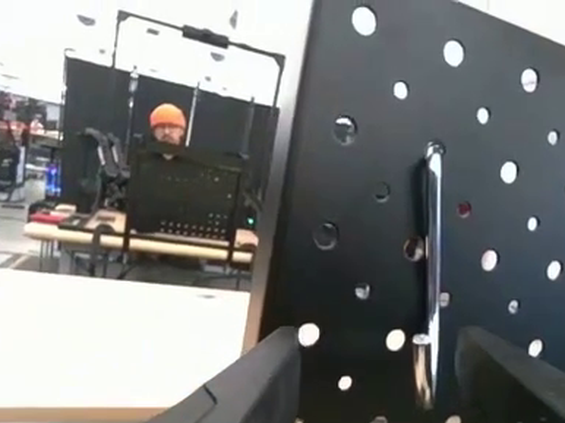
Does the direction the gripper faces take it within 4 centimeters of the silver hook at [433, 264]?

Yes.

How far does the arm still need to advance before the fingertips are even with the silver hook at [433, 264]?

24 millimeters.

